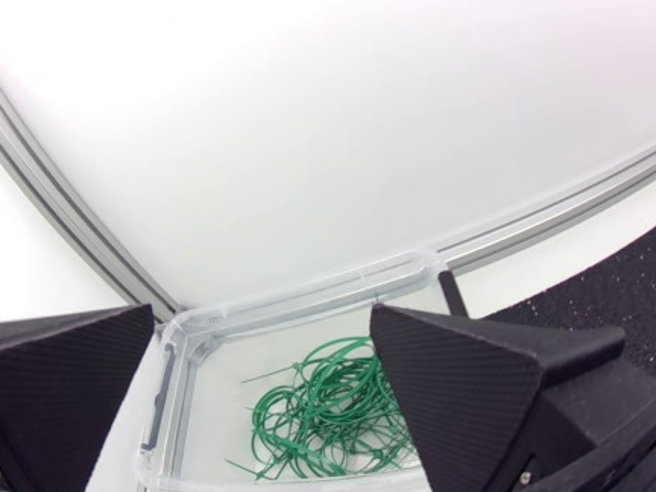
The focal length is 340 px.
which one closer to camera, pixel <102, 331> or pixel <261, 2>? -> pixel <102, 331>
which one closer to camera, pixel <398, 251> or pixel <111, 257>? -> pixel <111, 257>
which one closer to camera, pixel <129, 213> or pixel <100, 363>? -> pixel <100, 363>
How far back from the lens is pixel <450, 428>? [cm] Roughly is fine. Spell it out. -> six centimetres
